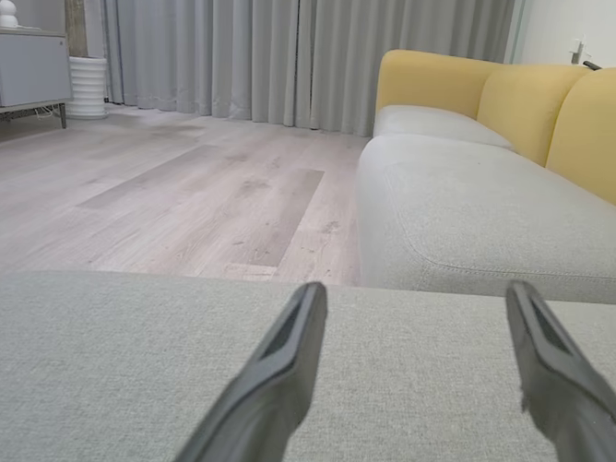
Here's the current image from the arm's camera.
- Estimate the camera's range to pixel (238,21). Reply in plain English.
- It's roughly 138.1 inches from the lens.
- What distance is there between pixel (113,41) and pixel (309,298)? Reply in plain English.
- About 159.8 inches, straight-line.
- Work out how far pixel (602,90) is from the camera's viewpoint. Reply in plain English.
- Pixel (602,90) sits about 46.9 inches away.
- what depth is pixel (532,332) at
Reply in plain English.
- It's about 3.0 inches away.
